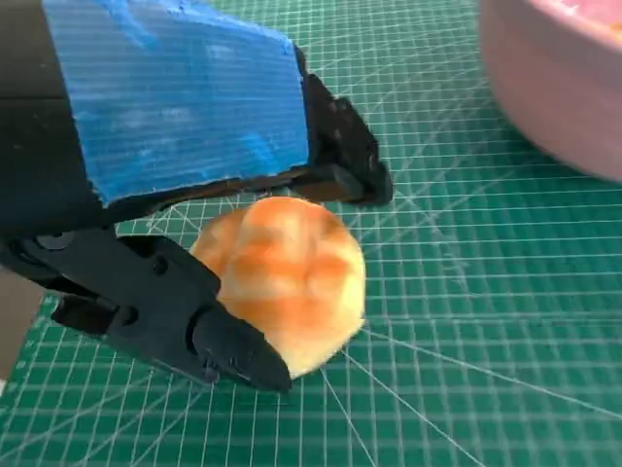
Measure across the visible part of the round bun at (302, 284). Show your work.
Physical span ≈ 6.9 cm
Edge pixels: (232, 211), (352, 336)
Span in the image = sqrt((352 - 232)^2 + (336 - 211)^2) = 173 px
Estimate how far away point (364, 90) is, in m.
0.25
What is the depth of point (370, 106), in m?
0.24
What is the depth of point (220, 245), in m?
0.15
